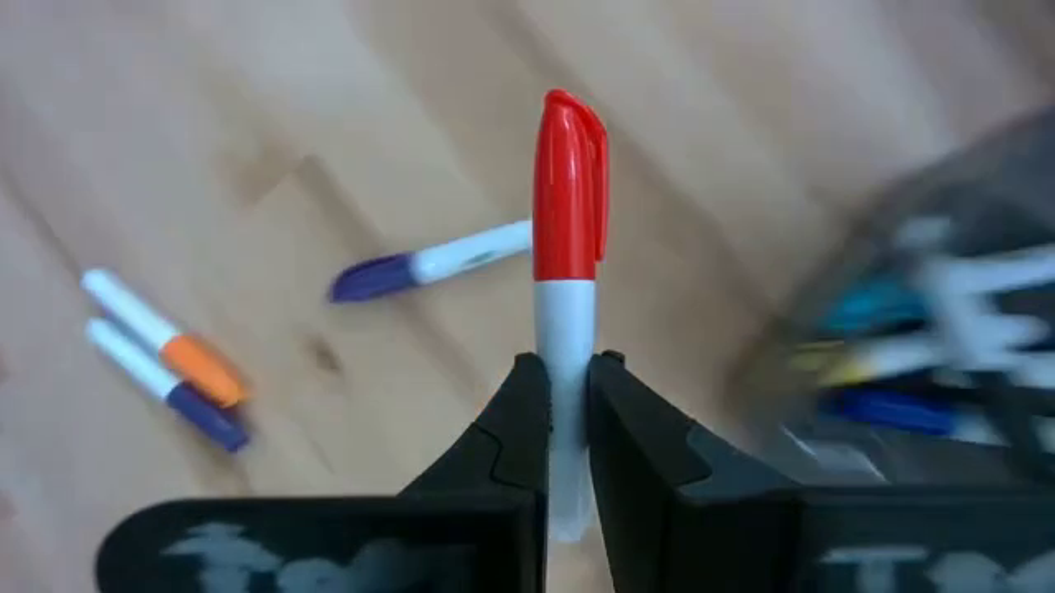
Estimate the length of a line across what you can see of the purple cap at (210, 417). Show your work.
True size ≈ 3.6 cm
Opposite edges: (174, 389), (243, 443)
Apparent size = √((243 − 174)² + (443 − 389)²) = 88 px
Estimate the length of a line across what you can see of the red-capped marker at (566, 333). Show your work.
True size ≈ 8.7 cm
Opposite edges: (561, 539), (573, 98)
Apparent size = √((573 − 561)² + (539 − 98)²) = 441 px
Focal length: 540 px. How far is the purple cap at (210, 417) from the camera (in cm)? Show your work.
Distance = focal length × true size ÷ apparent size = 540 × 3.6 ÷ 88 = 22.1 cm
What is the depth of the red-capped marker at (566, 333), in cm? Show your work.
Distance = focal length × true size ÷ apparent size = 540 × 8.7 ÷ 441 = 10.7 cm
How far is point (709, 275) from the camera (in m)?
0.195
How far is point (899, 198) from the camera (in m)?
0.183
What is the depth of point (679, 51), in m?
0.193
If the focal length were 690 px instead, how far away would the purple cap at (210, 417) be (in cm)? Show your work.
Distance = focal length × true size ÷ apparent size = 690 × 3.6 ÷ 88 = 28.2 cm
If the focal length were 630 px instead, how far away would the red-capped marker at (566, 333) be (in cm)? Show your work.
Distance = focal length × true size ÷ apparent size = 630 × 8.7 ÷ 441 = 12.4 cm
